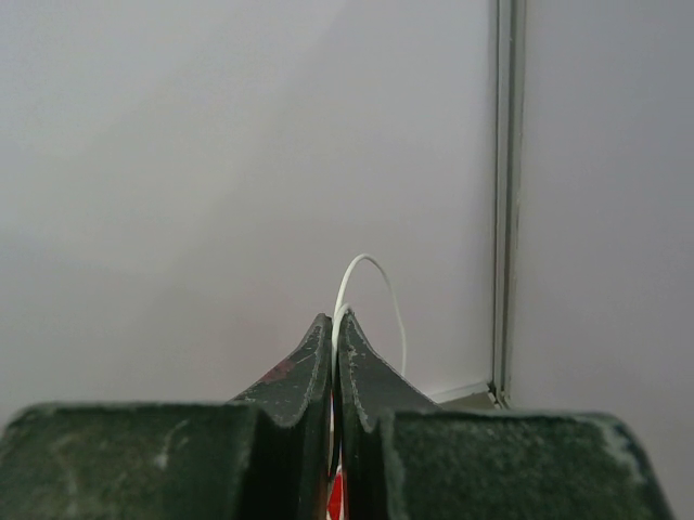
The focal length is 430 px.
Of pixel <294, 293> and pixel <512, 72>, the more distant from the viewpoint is pixel <294, 293>.
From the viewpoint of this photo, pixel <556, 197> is 58.1 cm away.
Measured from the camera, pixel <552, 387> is 69.3 cm away.
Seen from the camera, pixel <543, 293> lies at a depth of 66.0 cm.
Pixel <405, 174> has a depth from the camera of 65.5 cm.
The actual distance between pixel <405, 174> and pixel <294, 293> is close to 26.8 cm.
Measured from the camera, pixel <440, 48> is 57.5 cm away.
